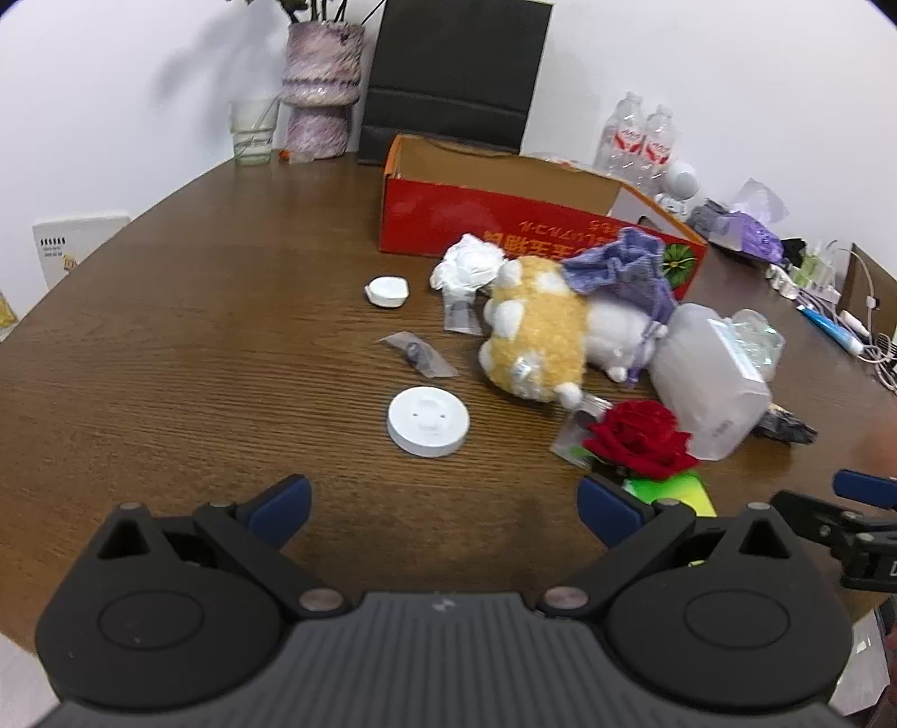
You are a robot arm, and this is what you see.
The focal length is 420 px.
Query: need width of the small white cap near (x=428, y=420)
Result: 1.6in
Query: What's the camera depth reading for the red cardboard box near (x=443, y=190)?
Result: 12.6in
